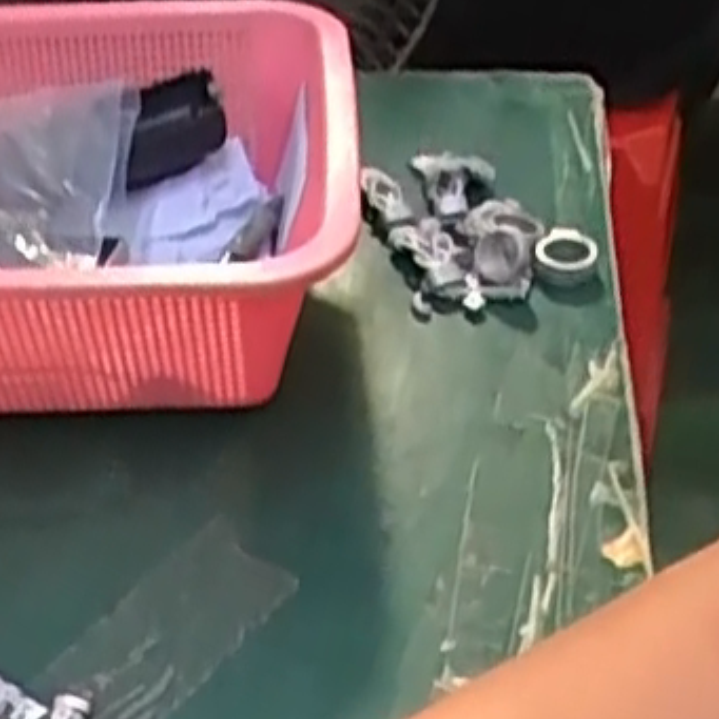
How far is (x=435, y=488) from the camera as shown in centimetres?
43.8

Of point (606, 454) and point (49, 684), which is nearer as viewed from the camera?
point (49, 684)

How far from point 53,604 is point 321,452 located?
0.115 metres

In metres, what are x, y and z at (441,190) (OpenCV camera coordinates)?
(0.035, -0.073, 0.568)

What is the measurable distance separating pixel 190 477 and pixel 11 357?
76mm

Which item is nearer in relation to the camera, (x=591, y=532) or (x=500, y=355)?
(x=591, y=532)

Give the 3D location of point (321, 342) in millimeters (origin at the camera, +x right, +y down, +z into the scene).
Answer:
(-15, -6, 498)

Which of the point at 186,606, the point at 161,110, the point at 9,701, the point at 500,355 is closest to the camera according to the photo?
the point at 9,701

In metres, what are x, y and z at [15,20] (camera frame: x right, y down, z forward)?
(-0.154, -0.151, 0.567)

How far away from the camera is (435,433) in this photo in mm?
463

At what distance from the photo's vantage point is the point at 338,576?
41.0cm

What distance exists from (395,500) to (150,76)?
24.0cm

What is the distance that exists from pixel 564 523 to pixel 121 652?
156mm

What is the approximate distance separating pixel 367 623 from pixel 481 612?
3.6 centimetres

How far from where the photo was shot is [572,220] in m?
0.567

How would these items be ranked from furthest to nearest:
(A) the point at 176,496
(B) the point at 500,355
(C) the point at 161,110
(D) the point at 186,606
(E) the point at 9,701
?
(C) the point at 161,110, (B) the point at 500,355, (A) the point at 176,496, (D) the point at 186,606, (E) the point at 9,701

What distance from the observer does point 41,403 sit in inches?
17.89

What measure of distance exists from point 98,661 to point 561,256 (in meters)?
0.270

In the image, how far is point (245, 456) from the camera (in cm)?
45.0

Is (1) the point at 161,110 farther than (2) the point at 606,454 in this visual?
Yes

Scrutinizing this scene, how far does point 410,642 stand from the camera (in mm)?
390

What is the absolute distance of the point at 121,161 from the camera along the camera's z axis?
0.501m

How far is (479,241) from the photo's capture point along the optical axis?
1.766 ft
